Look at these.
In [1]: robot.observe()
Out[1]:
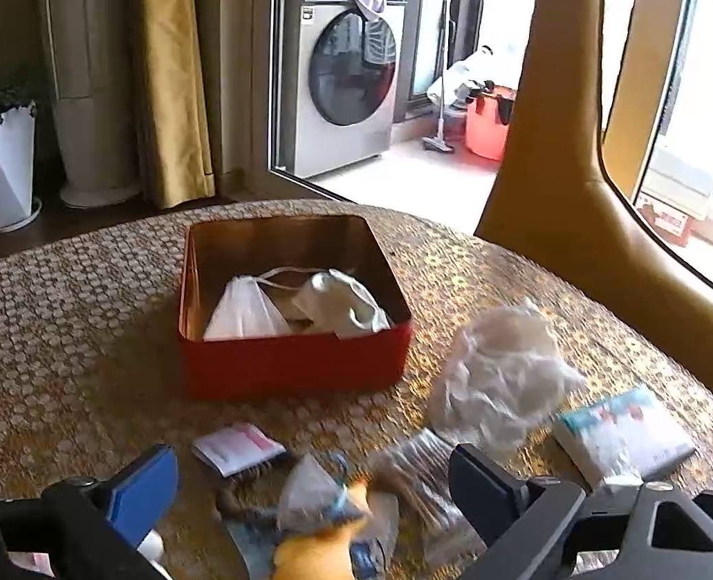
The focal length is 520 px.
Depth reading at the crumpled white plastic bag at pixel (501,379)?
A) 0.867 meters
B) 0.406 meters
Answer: B
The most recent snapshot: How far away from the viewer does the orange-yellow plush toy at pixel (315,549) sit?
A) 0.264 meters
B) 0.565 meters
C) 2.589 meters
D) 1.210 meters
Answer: A
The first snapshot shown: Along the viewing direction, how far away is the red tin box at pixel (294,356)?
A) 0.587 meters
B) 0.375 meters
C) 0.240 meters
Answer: B
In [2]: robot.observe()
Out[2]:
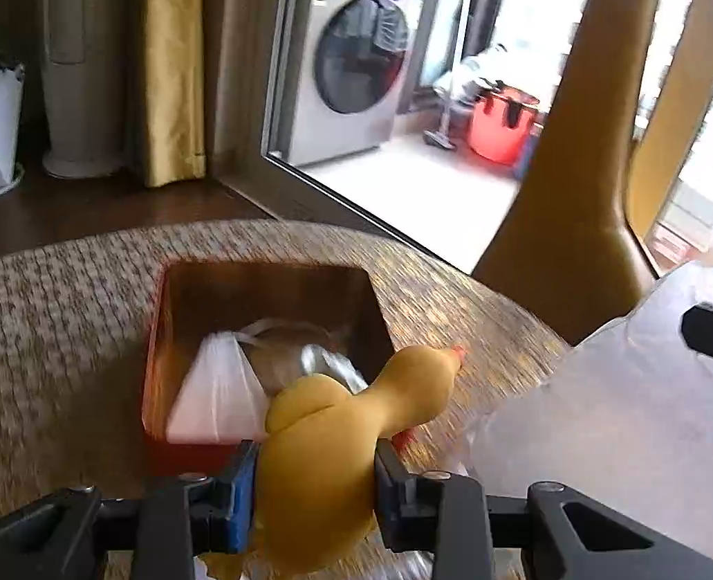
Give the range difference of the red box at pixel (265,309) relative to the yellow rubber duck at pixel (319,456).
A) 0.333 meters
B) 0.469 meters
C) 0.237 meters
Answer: A
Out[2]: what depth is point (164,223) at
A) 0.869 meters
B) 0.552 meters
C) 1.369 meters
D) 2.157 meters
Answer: C
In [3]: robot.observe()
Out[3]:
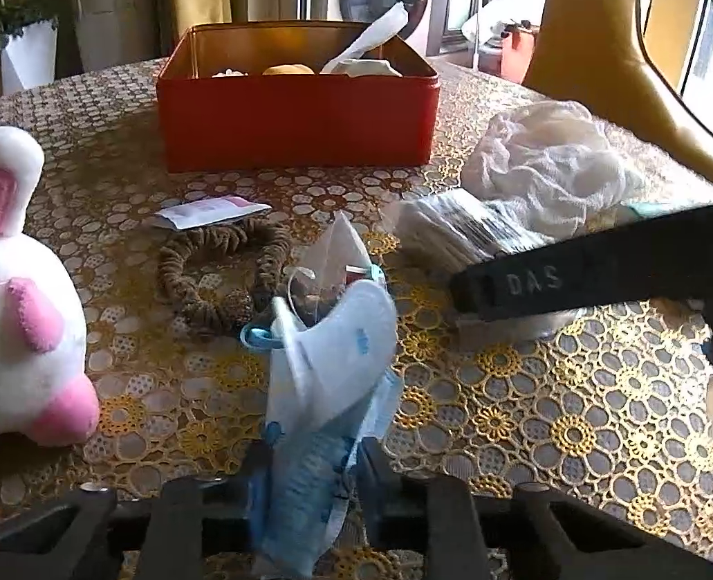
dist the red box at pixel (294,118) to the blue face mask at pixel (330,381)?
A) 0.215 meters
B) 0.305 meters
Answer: A
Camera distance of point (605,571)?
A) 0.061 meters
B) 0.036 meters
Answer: A
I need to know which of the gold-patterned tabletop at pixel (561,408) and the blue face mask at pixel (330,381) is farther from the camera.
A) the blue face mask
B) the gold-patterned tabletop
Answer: B
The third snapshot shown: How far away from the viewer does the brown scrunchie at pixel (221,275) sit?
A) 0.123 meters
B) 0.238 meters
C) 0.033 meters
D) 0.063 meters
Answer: B
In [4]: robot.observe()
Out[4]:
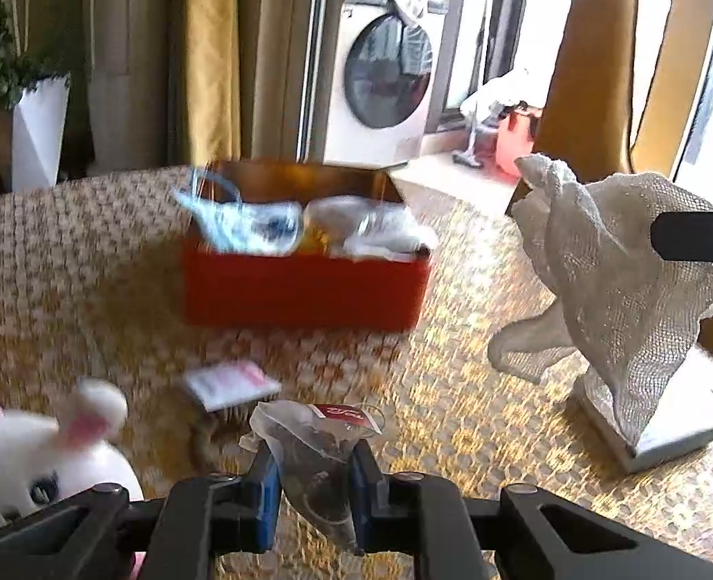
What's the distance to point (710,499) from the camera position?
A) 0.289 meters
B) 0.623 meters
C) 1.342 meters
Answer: A
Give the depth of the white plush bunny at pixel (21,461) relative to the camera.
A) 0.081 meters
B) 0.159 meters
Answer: B
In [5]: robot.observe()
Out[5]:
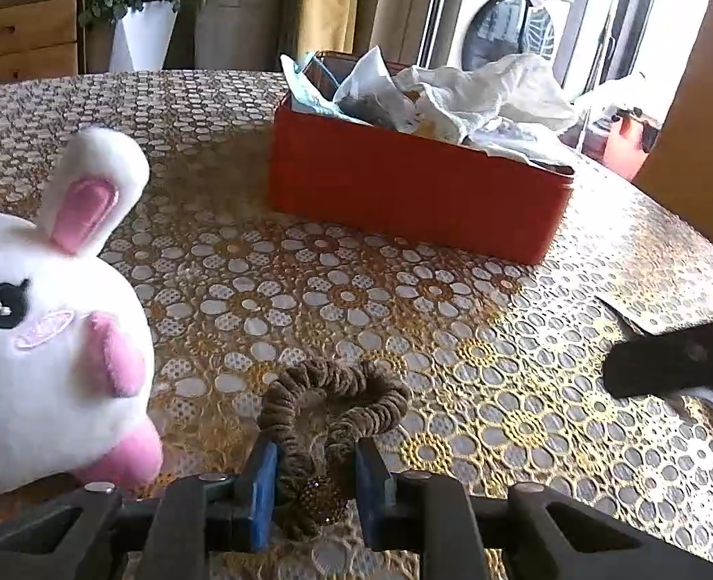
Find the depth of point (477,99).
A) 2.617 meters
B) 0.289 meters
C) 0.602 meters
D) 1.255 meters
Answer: B
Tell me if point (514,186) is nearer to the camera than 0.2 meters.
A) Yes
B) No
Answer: B
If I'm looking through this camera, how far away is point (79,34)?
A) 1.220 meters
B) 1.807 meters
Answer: A
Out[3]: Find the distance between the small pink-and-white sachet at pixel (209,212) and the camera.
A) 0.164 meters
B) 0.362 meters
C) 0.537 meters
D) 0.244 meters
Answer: D
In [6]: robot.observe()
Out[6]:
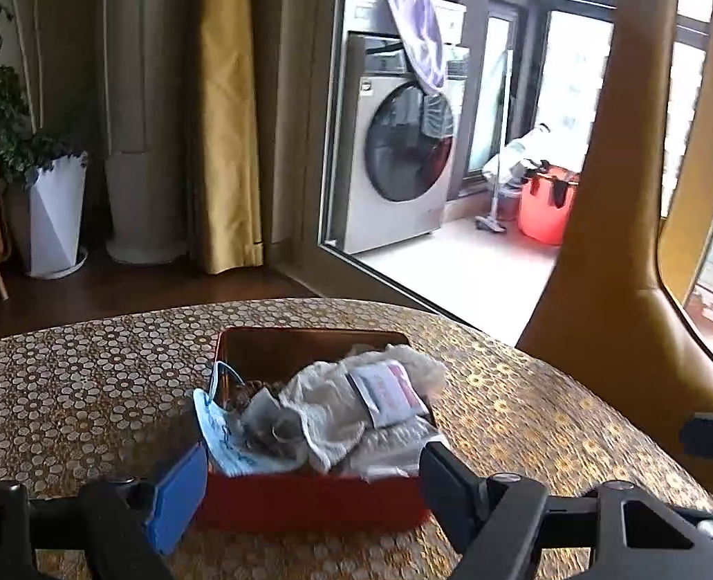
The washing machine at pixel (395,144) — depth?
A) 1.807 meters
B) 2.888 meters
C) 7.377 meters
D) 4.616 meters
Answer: A
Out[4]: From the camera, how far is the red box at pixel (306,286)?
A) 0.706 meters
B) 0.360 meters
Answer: B
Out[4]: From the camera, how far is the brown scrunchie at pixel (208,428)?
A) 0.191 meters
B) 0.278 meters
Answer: B
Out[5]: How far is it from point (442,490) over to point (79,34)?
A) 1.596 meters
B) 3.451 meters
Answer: A
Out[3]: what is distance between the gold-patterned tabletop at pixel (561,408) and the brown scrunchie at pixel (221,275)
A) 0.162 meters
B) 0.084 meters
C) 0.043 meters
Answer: A
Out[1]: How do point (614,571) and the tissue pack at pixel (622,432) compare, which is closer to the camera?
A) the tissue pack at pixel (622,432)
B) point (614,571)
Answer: B
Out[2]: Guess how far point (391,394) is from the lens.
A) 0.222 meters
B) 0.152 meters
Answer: B
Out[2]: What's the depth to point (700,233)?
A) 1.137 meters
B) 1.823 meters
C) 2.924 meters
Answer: B
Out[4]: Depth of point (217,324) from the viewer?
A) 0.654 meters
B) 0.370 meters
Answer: B
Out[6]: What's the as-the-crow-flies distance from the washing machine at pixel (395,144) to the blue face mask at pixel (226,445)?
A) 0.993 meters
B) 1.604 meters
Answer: B
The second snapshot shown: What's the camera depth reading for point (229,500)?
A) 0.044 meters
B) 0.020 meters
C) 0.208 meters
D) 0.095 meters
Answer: D
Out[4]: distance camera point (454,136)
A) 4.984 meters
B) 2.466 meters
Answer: B
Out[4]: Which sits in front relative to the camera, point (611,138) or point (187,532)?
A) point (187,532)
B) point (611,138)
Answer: A
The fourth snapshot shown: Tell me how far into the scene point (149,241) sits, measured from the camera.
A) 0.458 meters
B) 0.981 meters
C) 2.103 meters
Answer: A
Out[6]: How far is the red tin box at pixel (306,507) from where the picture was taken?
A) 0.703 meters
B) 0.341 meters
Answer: B
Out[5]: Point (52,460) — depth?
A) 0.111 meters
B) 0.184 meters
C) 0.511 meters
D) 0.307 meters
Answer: A
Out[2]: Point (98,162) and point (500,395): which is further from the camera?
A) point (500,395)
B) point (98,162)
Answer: B
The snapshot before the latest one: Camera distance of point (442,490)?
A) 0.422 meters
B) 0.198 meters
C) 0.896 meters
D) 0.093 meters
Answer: D
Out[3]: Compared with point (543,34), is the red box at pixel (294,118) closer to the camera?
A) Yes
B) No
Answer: A
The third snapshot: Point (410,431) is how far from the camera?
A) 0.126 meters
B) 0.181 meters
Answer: B
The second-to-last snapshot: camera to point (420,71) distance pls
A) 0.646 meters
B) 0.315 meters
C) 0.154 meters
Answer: B
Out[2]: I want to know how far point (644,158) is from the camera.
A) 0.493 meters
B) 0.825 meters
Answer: B
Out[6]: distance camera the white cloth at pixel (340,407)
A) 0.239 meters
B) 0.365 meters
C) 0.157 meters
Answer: B
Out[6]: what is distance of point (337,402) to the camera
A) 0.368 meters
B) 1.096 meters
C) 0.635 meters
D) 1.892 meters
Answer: A
